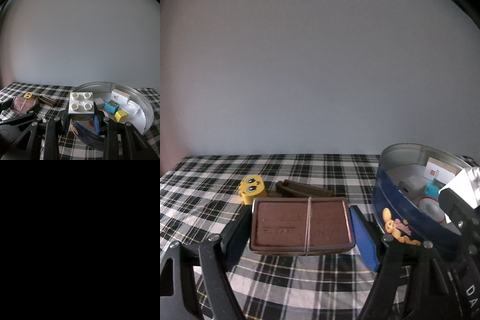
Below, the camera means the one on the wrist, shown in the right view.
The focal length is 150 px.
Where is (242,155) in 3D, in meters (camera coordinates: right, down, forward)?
(-0.218, -0.014, 0.386)

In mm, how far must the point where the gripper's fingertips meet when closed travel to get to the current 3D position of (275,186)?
138

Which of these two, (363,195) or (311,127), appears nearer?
(363,195)

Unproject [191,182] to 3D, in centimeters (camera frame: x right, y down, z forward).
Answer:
(-30.9, 5.1, 26.3)

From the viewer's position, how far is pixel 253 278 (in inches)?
4.46

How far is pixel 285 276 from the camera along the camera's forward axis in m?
0.12

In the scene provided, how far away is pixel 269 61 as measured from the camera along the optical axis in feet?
0.94

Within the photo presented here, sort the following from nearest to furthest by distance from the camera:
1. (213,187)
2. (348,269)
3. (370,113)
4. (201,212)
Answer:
(348,269)
(201,212)
(213,187)
(370,113)

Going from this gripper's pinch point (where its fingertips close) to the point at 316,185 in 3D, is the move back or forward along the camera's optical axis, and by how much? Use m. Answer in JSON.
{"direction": "forward", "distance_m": 0.147}

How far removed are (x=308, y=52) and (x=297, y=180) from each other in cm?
28.6

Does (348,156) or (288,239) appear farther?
(348,156)

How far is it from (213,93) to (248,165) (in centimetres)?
23.7

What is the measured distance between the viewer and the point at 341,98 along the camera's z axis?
331 millimetres

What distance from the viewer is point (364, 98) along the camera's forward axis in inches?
12.94

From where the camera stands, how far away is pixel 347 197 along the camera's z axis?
0.25 m

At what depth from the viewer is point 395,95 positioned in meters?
0.32

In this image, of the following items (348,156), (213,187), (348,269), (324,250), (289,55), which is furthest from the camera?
(348,156)

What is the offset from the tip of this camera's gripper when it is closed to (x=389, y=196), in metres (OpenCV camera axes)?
(0.104, 0.002, 0.043)

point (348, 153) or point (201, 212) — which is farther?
point (348, 153)

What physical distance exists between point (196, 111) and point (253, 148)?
0.24 m

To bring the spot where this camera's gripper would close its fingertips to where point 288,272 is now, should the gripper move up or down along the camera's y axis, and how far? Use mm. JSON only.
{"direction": "down", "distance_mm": 80}

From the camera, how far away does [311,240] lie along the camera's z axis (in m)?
0.09

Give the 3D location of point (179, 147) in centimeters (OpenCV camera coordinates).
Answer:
(-52.5, -5.6, 38.2)

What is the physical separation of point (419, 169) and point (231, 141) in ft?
1.65

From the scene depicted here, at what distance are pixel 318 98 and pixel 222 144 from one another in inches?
12.17

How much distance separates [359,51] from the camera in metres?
0.27

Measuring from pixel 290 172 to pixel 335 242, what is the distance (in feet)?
0.78
